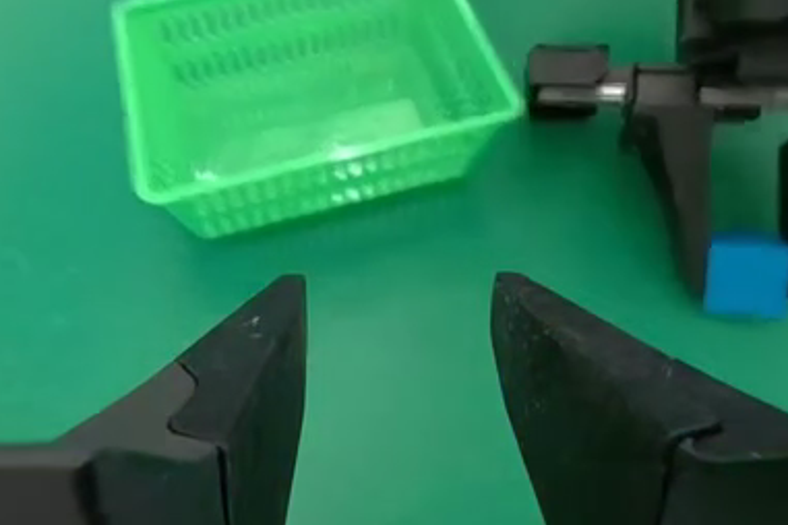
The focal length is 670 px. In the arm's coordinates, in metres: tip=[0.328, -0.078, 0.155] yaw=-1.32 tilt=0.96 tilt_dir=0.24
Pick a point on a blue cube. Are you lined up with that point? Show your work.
Blue cube: at (751, 261)
Spot straight below the gripper: (366, 498)
Offset right in the picture ≈ 0.150 m
Offset up in the picture ≈ 0.078 m
Picture right, in the arm's axes = (cos(yaw), sin(yaw)) = (cos(-1.32), sin(-1.32)) = (0.248, -0.969)
Picture up, in the arm's axes = (-sin(yaw), cos(yaw)) = (0.969, 0.248)
Move = offset right × picture right + offset up × picture up = 0.150 × (0.248, -0.969) + 0.078 × (0.969, 0.248) = (0.113, -0.126) m
Goal = tip + move = (0.328, -0.078) + (0.113, -0.126) = (0.441, -0.204) m
Length of the move = √(0.113² + (-0.126)²) = 0.169 m
Lined up (within 0.02 m)? 0.169 ≥ 0.02, so no
